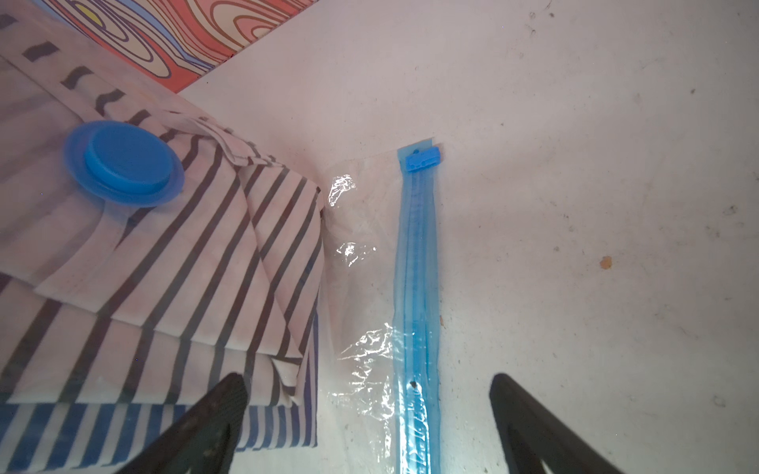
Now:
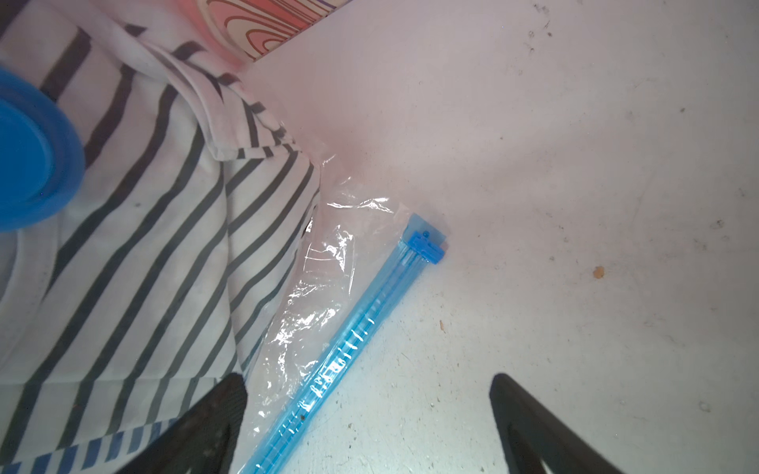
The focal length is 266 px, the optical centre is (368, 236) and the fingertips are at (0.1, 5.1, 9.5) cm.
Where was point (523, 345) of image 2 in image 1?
[528, 339]
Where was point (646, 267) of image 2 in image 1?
[656, 256]
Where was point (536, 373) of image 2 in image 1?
[541, 368]
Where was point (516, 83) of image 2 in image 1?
[516, 67]
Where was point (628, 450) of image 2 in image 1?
[638, 449]
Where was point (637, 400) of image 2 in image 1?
[647, 395]
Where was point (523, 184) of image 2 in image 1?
[526, 172]
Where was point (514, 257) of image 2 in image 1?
[516, 248]
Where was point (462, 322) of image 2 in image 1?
[463, 317]
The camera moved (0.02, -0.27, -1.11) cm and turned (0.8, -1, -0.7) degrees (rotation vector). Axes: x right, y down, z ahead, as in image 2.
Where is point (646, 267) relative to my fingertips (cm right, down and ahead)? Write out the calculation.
Same point in image 1: (656, 256)
Lens distortion: small
Corrected for the turn = (656, 256) rotated by (-0.8, 1, 0.7) degrees = (666, 264)
Parallax in x = 666 − 646 = 20 px
Pixels from centre = 666 − 368 = 298 px
Depth = (focal length × move right − pixels from centre × move ahead) / parallax = (266 × 0.02 − 298 × (-1.11)) / 20 = (5.32 − (-330.78)) / 20 = 336.1 / 20 = 16.8 cm
Right of the camera ≈ 17.7 cm
Down from the camera ≈ 1.8 cm
Offset = (right, down, depth) − fingertips = (17.7, 1.8, 16.8) − (0.1, 5.1, 9.5) = (17.6, -3.3, 7.3) cm
Between the fingers? no
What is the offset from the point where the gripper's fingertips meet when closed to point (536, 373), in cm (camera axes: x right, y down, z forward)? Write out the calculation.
Same point in image 1: (541, 368)
Lens distortion: small
Corrected for the turn = (541, 368) rotated by (-0.8, 1, 0.7) degrees = (547, 376)
Parallax in x = 547 − 536 = 11 px
Pixels from centre = 547 − 368 = 179 px
Depth = (focal length × move right − pixels from centre × move ahead) / parallax = (266 × 0.02 − 179 × (-1.11)) / 11 = (5.32 − (-198.69)) / 11 = 204.01 / 11 = 18.5 cm
Right of the camera ≈ 11.7 cm
Down from the camera ≈ 8.9 cm
Offset = (right, down, depth) − fingertips = (11.7, 8.9, 18.5) − (0.1, 5.1, 9.5) = (11.6, 3.8, 9.0) cm
Between the fingers? no
